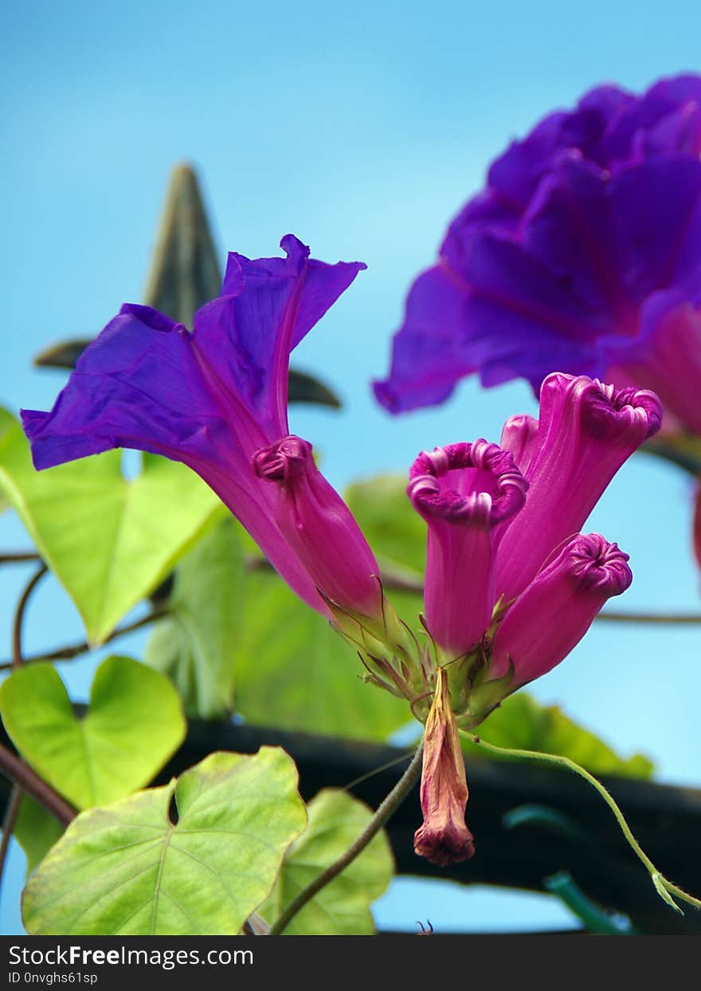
> Quick check: width of the flower tube at <567, 466> (cm)? Number only.
2.1
> Say the depth of the flower tube at <567, 466>. (in cm) Number only.
33.6
